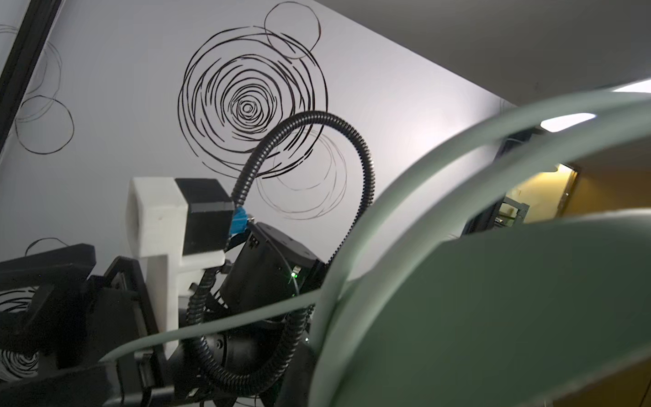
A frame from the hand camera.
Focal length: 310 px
The point at column 66, row 352 lies at roughly 7.2 inches from the camera.
Of the point at column 102, row 391 and the point at column 273, row 174, the camera is farther from the point at column 273, row 174.
In this photo, of the point at column 7, row 13 and the point at column 164, row 402, the one closer to the camera is the point at column 164, row 402.
The camera is separated from the point at column 39, row 20 by 23.2 inches.
From the lens, the point at column 197, row 227 is about 6.3 inches away.
